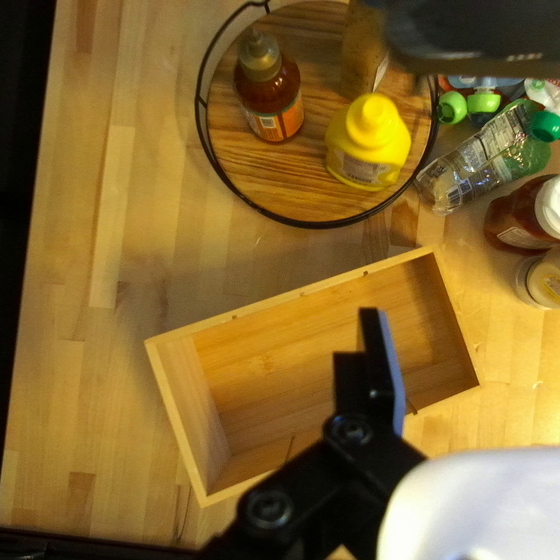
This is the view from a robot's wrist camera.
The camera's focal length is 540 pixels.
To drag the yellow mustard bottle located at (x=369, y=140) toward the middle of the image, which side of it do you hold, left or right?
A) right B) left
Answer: B) left
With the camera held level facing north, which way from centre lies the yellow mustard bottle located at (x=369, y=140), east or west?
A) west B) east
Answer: B) east
